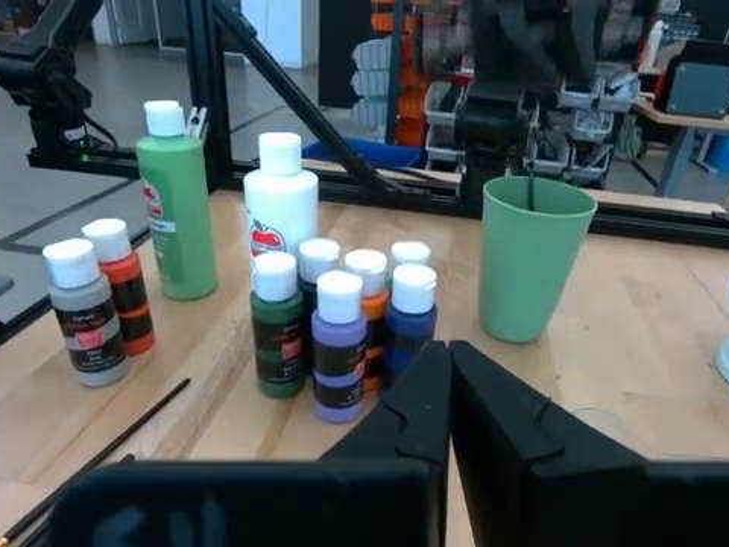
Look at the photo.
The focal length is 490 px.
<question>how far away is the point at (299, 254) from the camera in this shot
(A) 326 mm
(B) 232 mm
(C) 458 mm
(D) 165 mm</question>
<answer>(A)</answer>
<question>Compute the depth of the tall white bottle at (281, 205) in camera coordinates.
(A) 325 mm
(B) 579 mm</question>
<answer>(A)</answer>
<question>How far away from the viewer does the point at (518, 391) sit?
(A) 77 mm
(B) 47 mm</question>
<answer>(A)</answer>
